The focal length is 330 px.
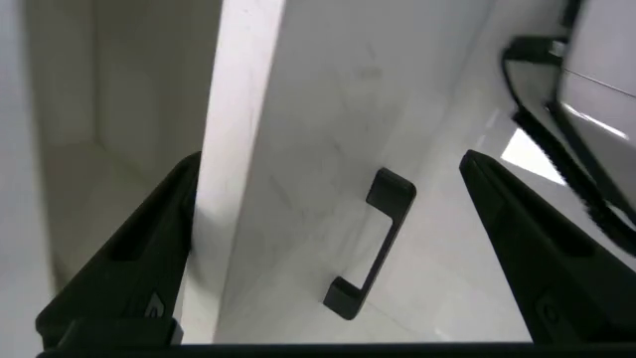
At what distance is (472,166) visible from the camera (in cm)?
12.0

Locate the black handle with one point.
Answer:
[395,195]
